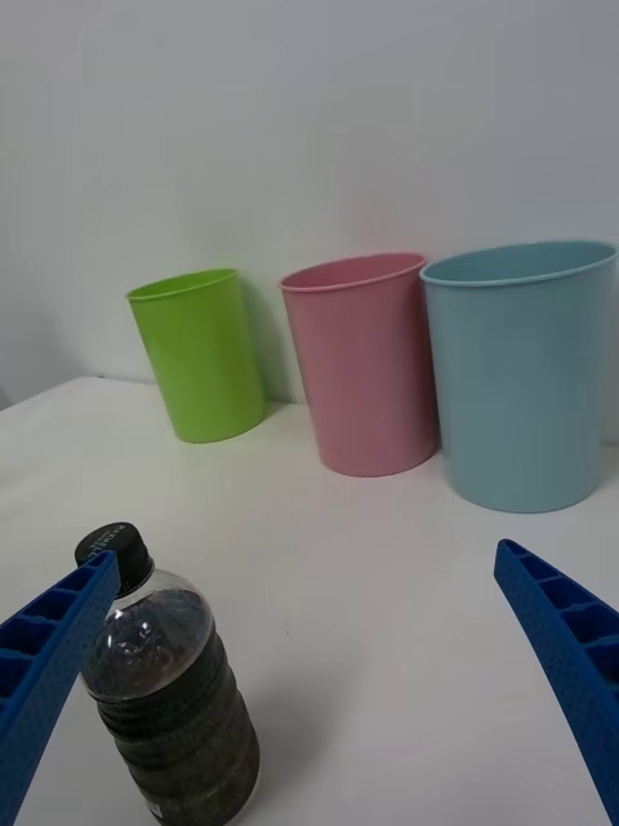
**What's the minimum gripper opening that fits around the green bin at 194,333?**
approx. 143 millimetres

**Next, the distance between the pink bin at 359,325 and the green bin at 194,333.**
approx. 264 millimetres

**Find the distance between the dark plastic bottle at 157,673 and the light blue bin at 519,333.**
approx. 347 millimetres

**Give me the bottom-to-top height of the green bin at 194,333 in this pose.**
approx. 219 millimetres

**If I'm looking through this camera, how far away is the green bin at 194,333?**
approx. 673 millimetres

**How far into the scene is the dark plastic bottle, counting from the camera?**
approx. 233 millimetres

